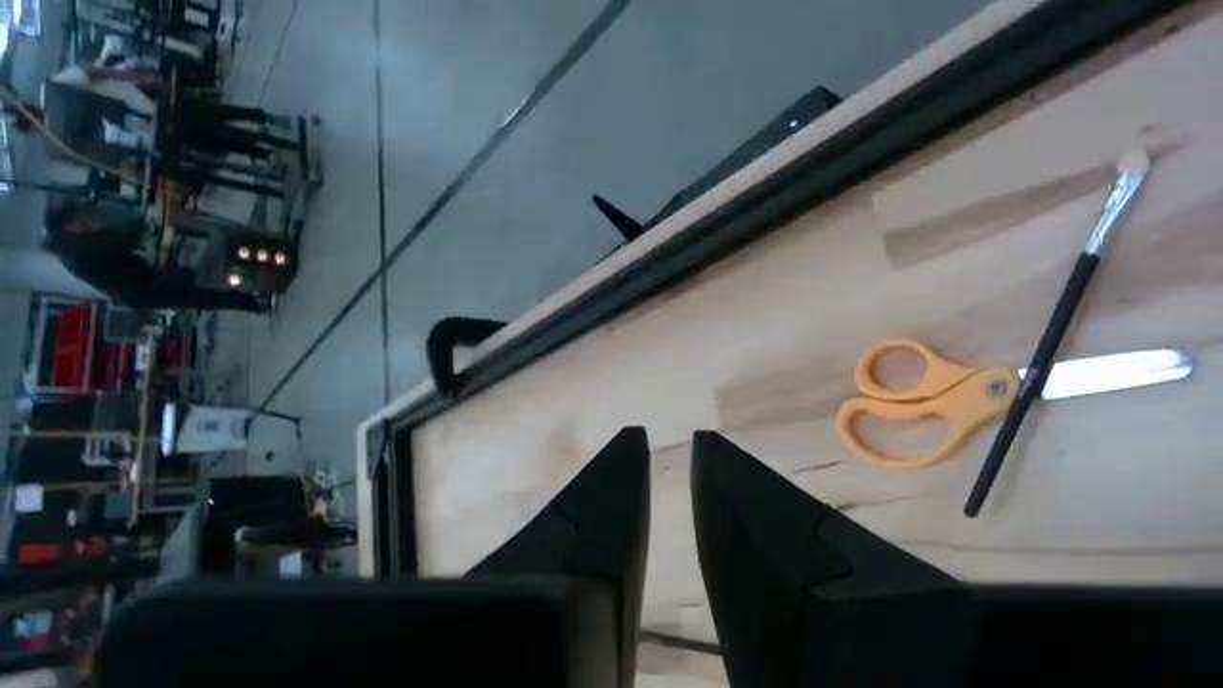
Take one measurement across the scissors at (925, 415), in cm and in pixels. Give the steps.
Physical size ≈ 5.0 cm
Endpoints: (912, 466), (941, 356)
Size in pixels = sqrt((941 - 912)^2 + (466 - 356)^2) = 114 px
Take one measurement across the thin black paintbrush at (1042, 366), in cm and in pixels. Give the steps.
Physical size ≈ 14.5 cm
Endpoints: (976, 515), (1139, 151)
Size in pixels = sqrt((1139 - 976)^2 + (515 - 151)^2) = 399 px
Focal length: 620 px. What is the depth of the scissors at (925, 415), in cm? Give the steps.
Depth = focal length * physical size / size in pixels = 620 * 5.0 / 114 = 27.2 cm
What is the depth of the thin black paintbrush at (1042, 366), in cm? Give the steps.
Depth = focal length * physical size / size in pixels = 620 * 14.5 / 399 = 22.5 cm
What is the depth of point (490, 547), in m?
0.54
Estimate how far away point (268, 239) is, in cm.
448.1
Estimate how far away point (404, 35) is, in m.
3.37
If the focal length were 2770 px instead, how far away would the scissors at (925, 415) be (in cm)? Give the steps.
Depth = focal length * physical size / size in pixels = 2770 * 5.0 / 114 = 121.5 cm
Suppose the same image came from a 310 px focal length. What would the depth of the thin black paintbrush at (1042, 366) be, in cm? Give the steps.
Depth = focal length * physical size / size in pixels = 310 * 14.5 / 399 = 11.3 cm
